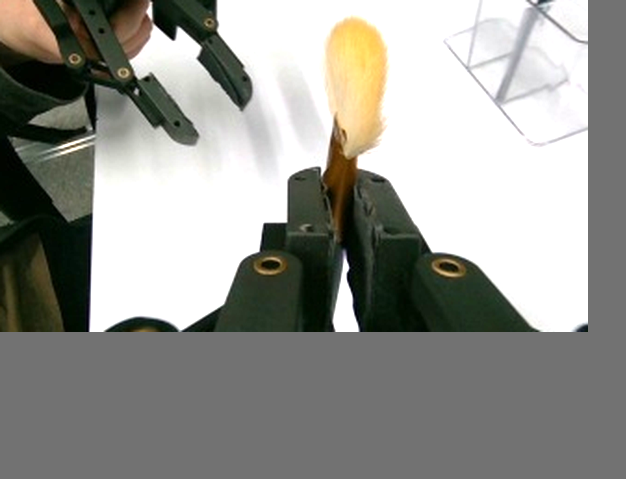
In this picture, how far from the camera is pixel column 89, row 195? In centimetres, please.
approx. 116.0 centimeters
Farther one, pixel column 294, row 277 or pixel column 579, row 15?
pixel column 579, row 15
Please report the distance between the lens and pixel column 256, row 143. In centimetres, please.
approx. 31.8 centimeters
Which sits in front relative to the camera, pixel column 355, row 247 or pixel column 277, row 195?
pixel column 355, row 247
